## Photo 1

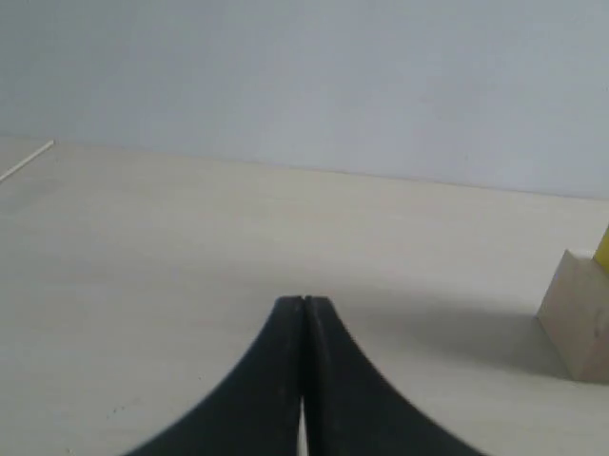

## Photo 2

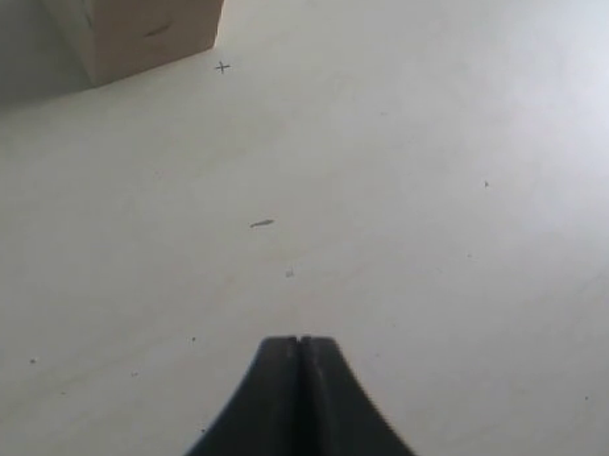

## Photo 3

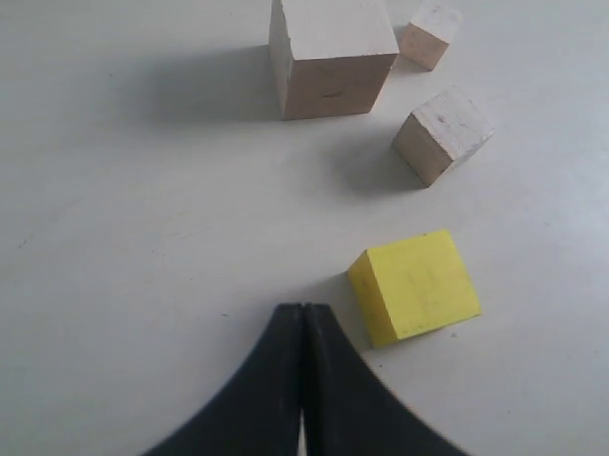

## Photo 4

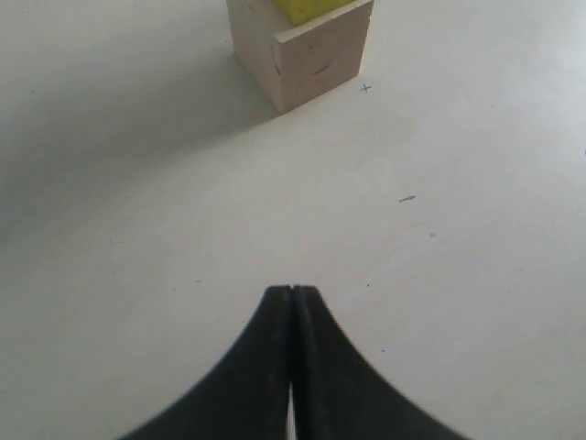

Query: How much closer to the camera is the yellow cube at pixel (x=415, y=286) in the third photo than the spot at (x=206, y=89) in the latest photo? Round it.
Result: 7 cm
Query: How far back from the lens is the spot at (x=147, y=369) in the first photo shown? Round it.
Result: 34 cm
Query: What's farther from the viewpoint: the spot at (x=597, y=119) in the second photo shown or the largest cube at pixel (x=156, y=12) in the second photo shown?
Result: The spot at (x=597, y=119) in the second photo shown
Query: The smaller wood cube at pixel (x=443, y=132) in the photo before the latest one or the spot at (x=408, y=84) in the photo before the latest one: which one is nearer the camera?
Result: The smaller wood cube at pixel (x=443, y=132) in the photo before the latest one
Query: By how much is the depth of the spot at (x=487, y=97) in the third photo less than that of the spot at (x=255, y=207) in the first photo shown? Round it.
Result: 12 cm
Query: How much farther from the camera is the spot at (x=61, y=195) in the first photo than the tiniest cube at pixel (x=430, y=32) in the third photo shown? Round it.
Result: 13 cm
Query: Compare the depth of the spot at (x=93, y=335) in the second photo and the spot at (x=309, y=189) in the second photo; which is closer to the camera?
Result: The spot at (x=93, y=335) in the second photo
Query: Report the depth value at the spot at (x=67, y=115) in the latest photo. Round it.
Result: 37 cm
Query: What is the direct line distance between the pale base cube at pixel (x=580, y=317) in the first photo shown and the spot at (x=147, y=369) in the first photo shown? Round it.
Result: 33 cm
